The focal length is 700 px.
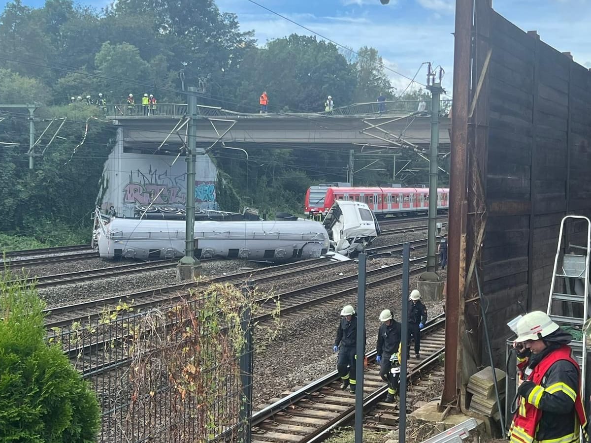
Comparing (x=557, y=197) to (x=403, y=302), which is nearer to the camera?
(x=403, y=302)

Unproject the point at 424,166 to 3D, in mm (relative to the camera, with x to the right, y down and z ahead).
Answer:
(14171, -6096, 77500)

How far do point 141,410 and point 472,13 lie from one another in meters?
5.34

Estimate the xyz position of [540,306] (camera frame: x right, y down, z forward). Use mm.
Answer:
(3694, 1288, 10617)

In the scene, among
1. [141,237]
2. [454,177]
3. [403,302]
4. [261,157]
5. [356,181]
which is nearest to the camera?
[403,302]

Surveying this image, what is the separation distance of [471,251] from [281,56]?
68.5 m

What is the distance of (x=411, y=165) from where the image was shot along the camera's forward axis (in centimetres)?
7631

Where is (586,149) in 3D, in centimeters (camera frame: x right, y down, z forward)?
(506, -126, 1226)

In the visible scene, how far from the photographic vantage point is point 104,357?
17.8 ft

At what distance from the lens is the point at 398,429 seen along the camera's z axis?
851cm

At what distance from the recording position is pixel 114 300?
17594 mm

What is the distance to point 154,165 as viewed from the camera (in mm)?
42906

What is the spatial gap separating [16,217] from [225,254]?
51.3 feet

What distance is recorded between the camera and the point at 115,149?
1626 inches

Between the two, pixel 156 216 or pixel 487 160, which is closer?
pixel 487 160

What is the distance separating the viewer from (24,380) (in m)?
4.14

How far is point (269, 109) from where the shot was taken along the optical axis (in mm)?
68000

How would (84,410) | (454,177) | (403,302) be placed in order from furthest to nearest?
1. (454,177)
2. (403,302)
3. (84,410)

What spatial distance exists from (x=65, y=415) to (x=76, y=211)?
3774cm

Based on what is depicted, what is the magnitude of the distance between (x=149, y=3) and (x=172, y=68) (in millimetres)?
11264

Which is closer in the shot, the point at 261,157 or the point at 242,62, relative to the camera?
the point at 261,157

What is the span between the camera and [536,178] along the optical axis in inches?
384

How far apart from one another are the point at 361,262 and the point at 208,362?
1562 mm
